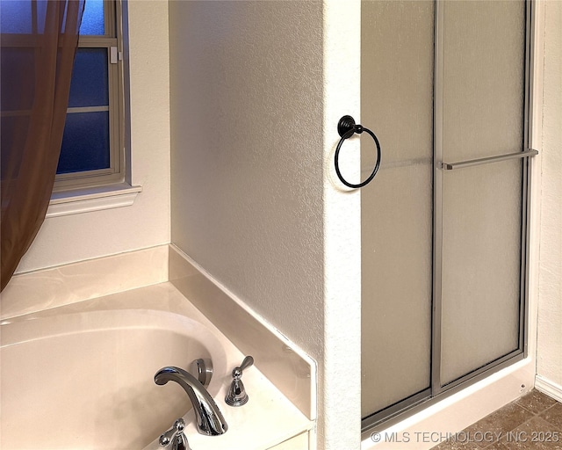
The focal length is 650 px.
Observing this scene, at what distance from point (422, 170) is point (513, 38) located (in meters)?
0.63

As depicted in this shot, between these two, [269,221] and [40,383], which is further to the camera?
[40,383]

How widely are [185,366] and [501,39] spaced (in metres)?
1.52

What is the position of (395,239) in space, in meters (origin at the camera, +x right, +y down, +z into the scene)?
(0.36, 0.05, 2.01)

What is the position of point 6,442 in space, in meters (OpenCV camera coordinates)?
(-0.84, 0.66, 1.97)

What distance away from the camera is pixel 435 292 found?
7.08 feet

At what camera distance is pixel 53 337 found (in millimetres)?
2033

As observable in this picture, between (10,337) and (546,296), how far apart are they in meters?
1.91

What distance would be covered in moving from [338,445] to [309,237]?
1.77 ft

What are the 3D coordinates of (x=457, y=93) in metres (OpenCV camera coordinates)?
(0.57, -0.43, 2.10)

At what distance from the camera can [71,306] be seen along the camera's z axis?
222 cm

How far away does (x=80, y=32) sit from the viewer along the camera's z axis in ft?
7.13

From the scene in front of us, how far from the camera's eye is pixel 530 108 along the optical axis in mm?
2338

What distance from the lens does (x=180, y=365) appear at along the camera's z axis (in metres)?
2.08

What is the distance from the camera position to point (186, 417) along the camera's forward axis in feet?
5.36

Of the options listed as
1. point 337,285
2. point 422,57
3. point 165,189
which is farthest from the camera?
point 165,189

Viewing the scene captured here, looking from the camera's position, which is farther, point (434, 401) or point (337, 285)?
point (434, 401)

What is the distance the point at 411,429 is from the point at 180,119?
129cm

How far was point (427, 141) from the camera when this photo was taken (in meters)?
2.04

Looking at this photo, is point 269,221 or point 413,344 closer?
point 269,221

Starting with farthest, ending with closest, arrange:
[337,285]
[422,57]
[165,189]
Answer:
[165,189], [422,57], [337,285]

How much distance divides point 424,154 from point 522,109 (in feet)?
1.84

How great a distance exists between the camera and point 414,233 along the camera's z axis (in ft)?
6.79
